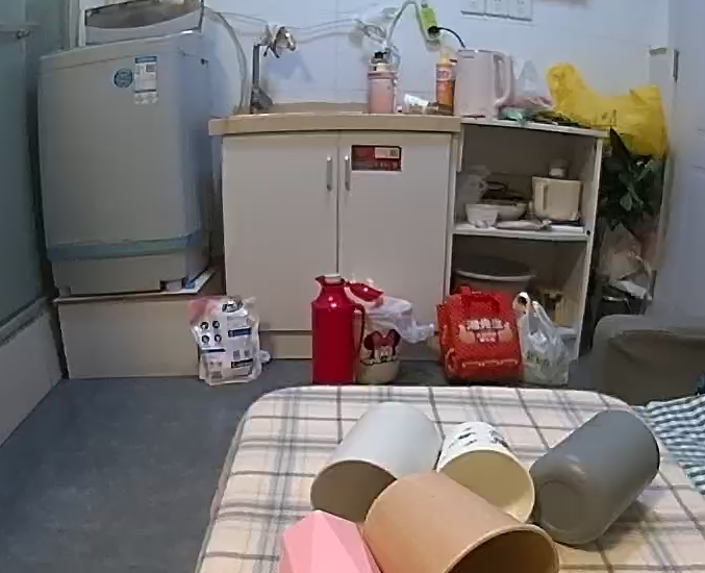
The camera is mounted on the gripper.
### what is the distance from camera to point (571,220) minus the distance to point (690,387)
In m, please. Format: JSON
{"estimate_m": 1.04}

### Looking at this photo, what's the depth of point (418,138)? In m, please. Format: JSON
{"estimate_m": 1.95}

### Estimate how far from the lens point (444,234) is. In m, please. Format: JSON
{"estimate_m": 2.01}

### Please report the distance between the lens and point (641,185). In m, please. Format: JSON
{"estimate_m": 2.07}

### Farther one, point (422,511) or point (219,109)? Format: JSON
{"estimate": "point (219,109)"}

